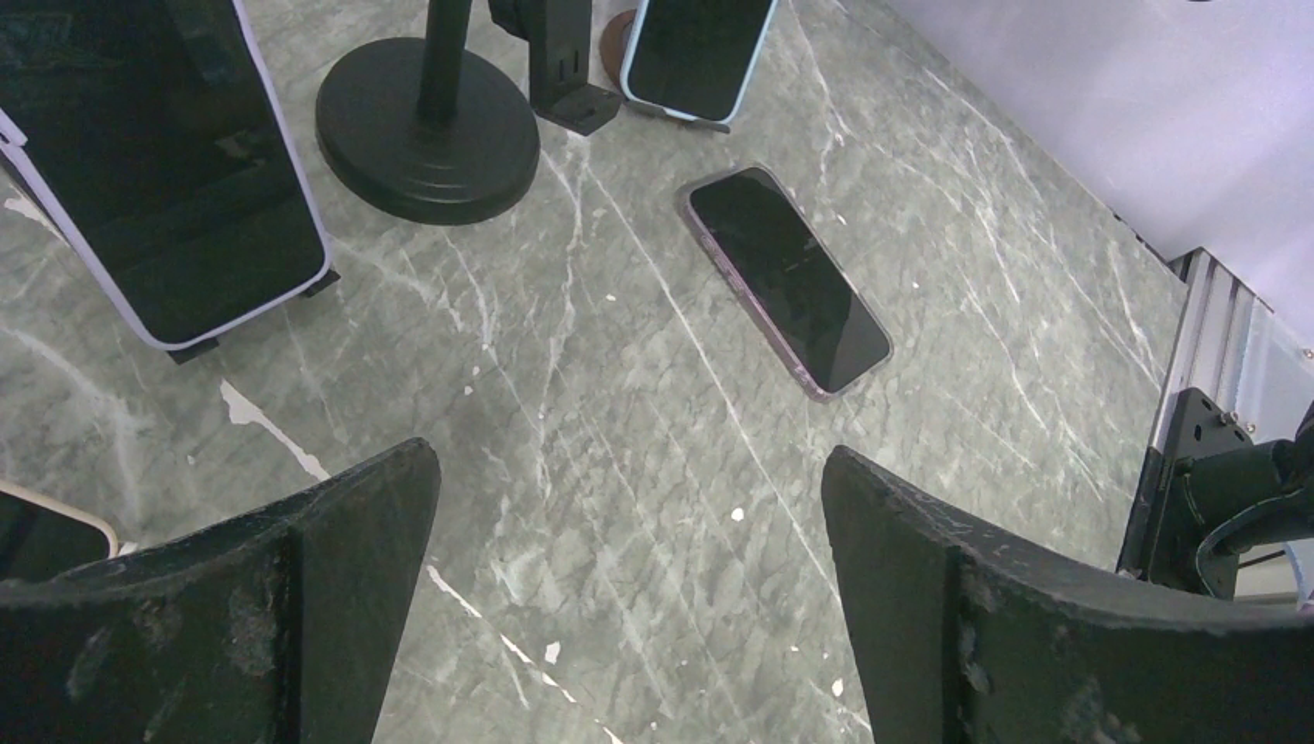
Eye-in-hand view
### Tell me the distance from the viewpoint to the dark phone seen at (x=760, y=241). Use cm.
The camera is 40.1 cm from the dark phone seen at (x=760, y=241).

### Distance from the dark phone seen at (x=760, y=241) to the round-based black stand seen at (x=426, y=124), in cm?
They're about 19.5 cm apart.

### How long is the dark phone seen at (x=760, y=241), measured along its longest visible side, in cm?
Around 14.7 cm, longest side.

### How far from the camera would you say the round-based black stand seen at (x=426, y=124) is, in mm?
The camera is 339 mm from the round-based black stand seen at (x=426, y=124).

